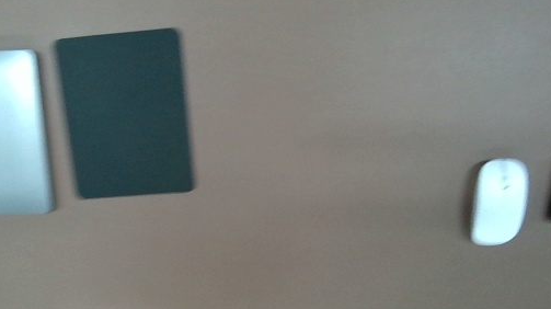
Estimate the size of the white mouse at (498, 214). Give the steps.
True size ≈ 11.1 cm
Opposite edges: (495, 244), (505, 159)
Apparent size = √((505 − 495)² + (244 − 159)²) = 86 px
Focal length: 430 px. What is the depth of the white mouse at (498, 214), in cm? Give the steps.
Distance from the camera = focal length × true size / apparent size = 430 × 11.1 / 86 = 55.5 cm
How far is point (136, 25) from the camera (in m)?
0.522
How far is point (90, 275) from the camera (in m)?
0.596
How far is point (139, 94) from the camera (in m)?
0.538
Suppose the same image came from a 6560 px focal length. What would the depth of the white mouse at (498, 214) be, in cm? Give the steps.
Distance from the camera = focal length × true size / apparent size = 6560 × 11.1 / 86 = 846.7 cm
